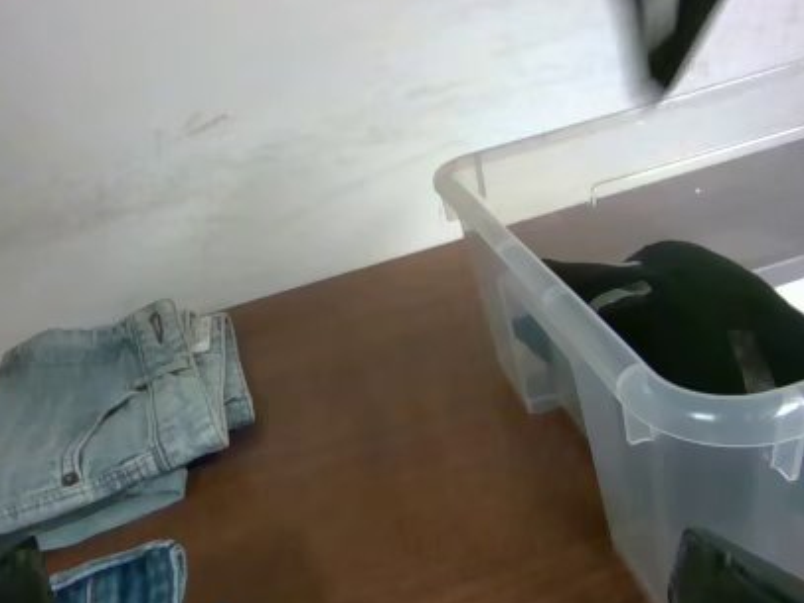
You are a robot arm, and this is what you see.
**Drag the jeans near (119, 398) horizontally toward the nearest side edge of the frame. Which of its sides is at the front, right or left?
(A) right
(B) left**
B

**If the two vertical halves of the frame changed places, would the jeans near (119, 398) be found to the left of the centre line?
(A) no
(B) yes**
A

